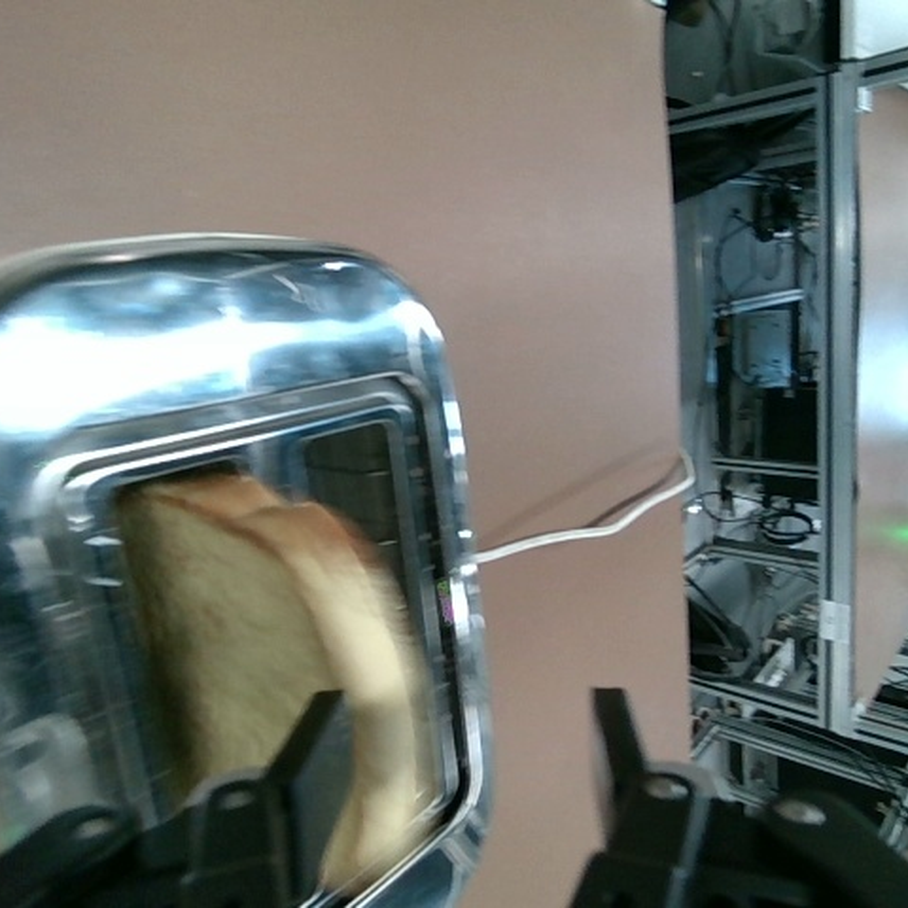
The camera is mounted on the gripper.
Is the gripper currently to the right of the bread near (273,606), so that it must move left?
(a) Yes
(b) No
a

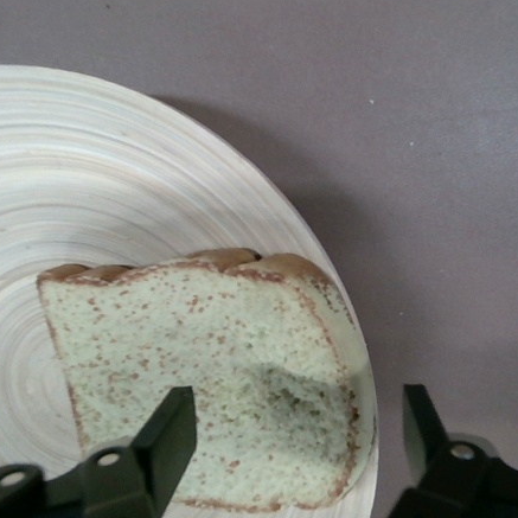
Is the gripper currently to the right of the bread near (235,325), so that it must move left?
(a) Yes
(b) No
a

